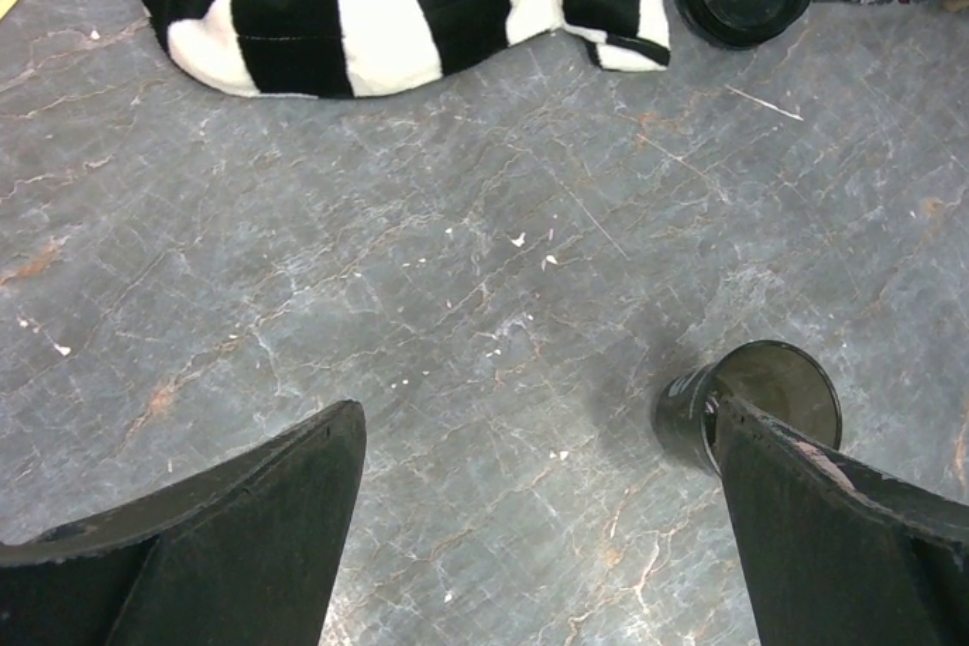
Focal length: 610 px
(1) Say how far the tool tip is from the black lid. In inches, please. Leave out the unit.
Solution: 16.7
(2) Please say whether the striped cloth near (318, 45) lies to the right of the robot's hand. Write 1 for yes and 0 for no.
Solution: 0
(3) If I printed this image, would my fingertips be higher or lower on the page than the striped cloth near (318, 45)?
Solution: lower
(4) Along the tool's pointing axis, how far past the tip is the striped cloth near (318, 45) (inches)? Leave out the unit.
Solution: 10.5
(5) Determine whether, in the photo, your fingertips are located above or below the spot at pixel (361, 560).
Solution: above
